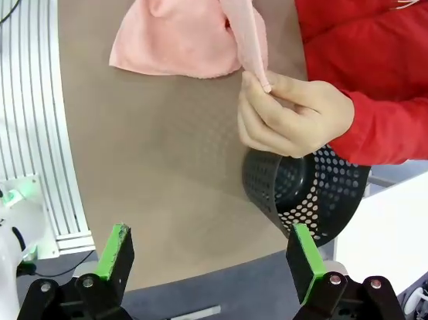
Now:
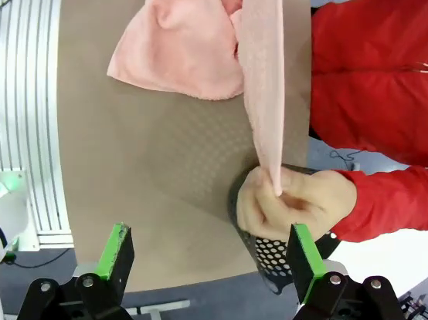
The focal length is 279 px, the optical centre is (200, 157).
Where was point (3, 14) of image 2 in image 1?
[4, 29]
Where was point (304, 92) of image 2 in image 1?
[298, 62]
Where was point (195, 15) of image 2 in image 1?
[184, 0]
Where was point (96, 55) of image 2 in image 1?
[97, 49]
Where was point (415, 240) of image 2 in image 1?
out of view
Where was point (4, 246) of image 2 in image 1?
[22, 249]
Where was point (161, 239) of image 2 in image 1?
[180, 223]
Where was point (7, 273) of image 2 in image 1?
hidden
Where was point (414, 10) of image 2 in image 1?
out of view
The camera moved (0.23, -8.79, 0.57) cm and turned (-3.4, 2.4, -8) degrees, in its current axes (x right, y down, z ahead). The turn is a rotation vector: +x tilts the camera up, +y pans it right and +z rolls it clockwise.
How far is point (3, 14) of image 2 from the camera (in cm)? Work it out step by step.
Match in image 1: (4, 29)
Lens distortion: too large to triangulate
Estimated depth: about 54.1 cm
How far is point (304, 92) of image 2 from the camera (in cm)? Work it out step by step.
Match in image 1: (298, 62)
Lens distortion: too large to triangulate
Estimated depth: about 66.7 cm
